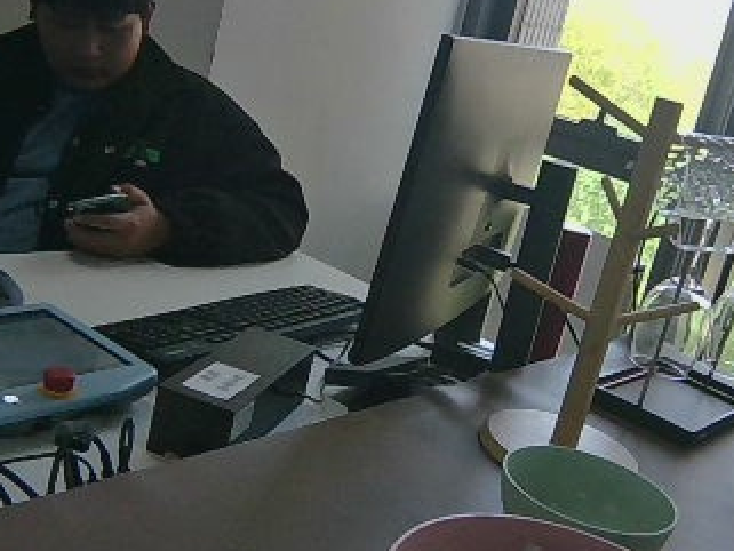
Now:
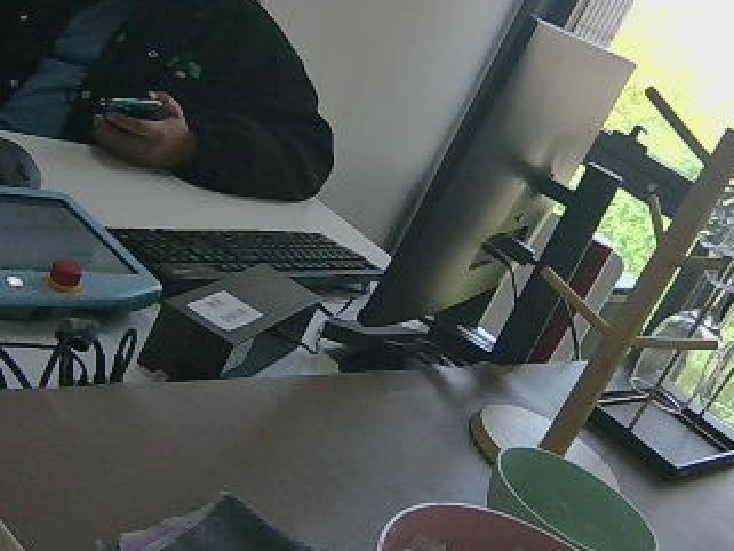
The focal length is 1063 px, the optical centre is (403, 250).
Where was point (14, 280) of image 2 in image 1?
[10, 397]
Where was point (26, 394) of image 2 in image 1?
[31, 505]
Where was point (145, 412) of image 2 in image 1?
[152, 496]
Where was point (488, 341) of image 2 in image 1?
[488, 351]
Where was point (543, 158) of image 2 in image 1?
[497, 165]
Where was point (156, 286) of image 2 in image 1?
[151, 372]
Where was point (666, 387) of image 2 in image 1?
[668, 356]
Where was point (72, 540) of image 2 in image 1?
out of view
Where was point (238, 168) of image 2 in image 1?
[215, 239]
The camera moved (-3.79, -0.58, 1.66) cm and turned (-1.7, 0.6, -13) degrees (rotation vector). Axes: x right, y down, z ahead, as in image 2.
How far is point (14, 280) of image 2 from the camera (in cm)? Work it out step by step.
Same point in image 1: (10, 397)
Lens distortion: small
Without the rotation = (10, 397) rotated by (1.7, -0.6, 13) degrees = (-21, 272)
Disparity in x = -21 - 14 = -35 px
Pixels from centre = -21 - 403 = -424 px
Depth = (focal length × move right - pixels from centre × move ahead) / disparity = (1063 × (-3.79) - (-424) × 1.66) / (-35) = (-4028.77 - (-703.84)) / (-35) = -3324.93 / (-35) = 95.0 cm
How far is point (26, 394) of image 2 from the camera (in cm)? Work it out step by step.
Same point in image 1: (31, 505)
Lens distortion: small
Without the rotation = (31, 505) rotated by (1.7, -0.6, 13) degrees = (-24, 382)
Disparity in x = -24 - 26 = -50 px
Pixels from centre = -24 - 403 = -427 px
Depth = (focal length × move right - pixels from centre × move ahead) / disparity = (1063 × (-3.79) - (-427) × 1.66) / (-50) = (-4028.77 - (-708.82)) / (-50) = -3319.95 / (-50) = 66.4 cm
